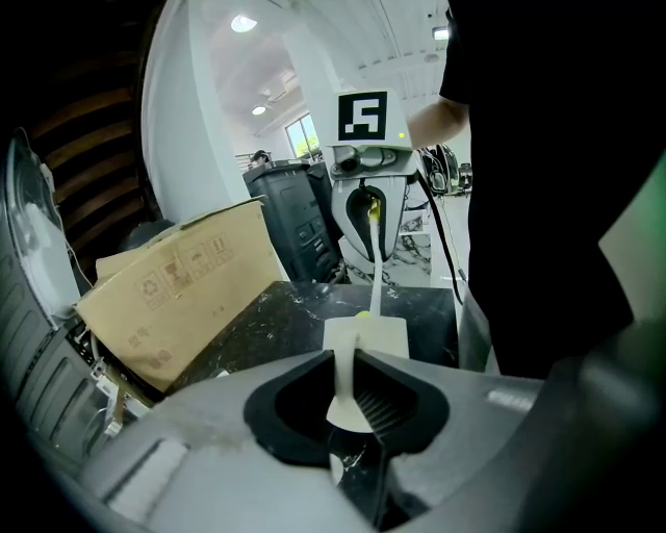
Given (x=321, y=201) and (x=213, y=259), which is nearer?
(x=213, y=259)

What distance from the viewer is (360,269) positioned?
0.873 m

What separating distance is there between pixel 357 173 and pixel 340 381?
20.5 cm

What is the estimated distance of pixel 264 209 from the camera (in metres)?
0.843

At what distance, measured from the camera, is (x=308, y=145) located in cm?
412.0

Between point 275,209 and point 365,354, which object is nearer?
point 365,354

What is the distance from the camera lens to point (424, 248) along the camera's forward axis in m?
0.647

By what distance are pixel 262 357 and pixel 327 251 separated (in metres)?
1.054

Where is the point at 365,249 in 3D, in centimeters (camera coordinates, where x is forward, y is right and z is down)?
(19.1, 3.5, -2.7)

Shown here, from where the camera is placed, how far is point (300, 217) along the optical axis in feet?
3.298

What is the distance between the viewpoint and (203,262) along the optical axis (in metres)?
0.298

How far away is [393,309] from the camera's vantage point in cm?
26.5

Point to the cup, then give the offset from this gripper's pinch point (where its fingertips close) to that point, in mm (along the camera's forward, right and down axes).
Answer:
[364,340], offset (11, 14, 4)

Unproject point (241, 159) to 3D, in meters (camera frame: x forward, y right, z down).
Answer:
(3.961, -3.050, -3.571)

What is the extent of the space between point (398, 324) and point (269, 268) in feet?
1.489

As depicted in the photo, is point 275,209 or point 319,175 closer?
point 275,209

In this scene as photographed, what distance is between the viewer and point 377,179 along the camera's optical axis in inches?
6.54

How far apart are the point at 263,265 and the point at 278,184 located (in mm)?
639
